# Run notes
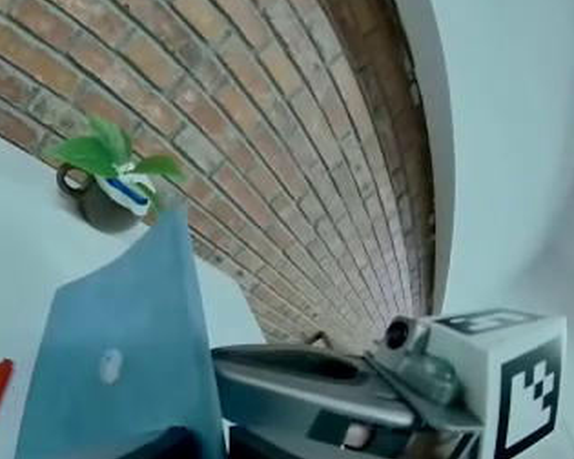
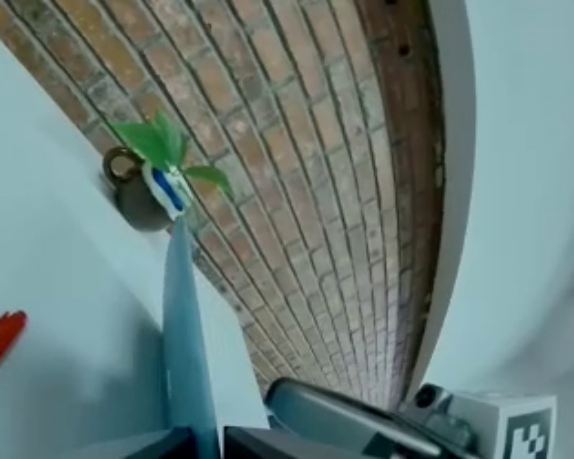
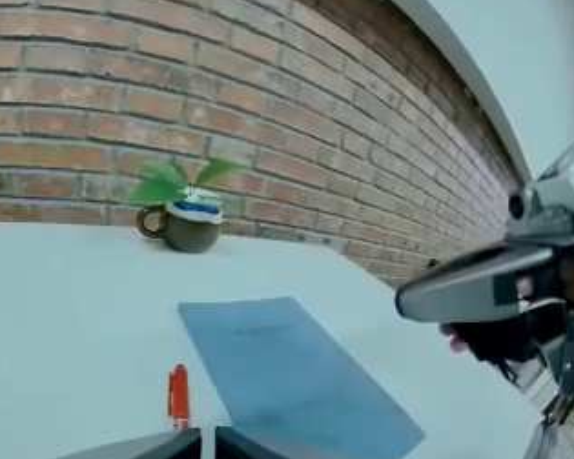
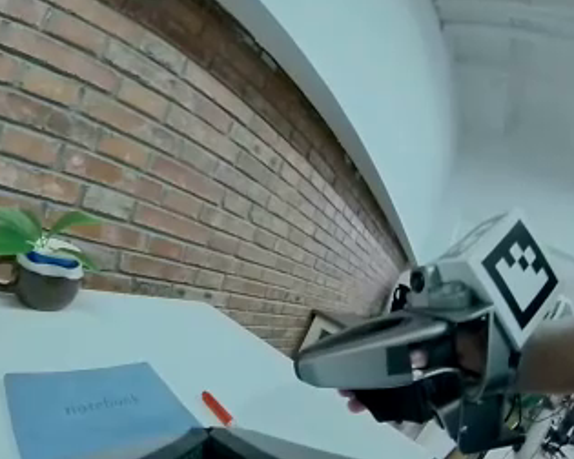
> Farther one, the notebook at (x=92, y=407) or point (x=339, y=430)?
point (x=339, y=430)
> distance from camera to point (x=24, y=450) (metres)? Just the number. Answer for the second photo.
0.06
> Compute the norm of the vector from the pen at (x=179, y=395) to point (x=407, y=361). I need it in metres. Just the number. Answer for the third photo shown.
0.29
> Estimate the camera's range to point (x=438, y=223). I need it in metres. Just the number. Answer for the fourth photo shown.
3.06
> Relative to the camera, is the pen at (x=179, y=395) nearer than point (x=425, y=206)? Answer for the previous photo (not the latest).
yep
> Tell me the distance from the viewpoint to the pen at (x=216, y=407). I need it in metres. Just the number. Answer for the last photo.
0.25
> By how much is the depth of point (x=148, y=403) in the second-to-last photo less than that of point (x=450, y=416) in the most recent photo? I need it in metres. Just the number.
0.03
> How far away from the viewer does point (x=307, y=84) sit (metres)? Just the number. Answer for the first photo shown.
0.60
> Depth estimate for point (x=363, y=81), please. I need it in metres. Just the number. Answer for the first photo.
0.66
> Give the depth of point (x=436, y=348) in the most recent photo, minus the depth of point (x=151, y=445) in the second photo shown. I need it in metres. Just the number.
0.11
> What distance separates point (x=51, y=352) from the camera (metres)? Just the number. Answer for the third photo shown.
0.14
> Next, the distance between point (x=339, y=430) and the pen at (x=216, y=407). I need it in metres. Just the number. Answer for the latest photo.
0.19
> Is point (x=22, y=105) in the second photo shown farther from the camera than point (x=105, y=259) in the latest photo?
nope
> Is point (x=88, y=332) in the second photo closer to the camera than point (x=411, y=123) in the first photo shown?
yep
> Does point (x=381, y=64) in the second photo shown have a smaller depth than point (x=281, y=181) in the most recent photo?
yep
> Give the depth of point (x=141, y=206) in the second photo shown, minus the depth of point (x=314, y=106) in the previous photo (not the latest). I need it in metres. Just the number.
-0.37
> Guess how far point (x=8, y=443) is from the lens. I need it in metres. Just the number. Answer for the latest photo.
0.08
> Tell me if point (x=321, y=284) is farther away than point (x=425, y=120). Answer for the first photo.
yep
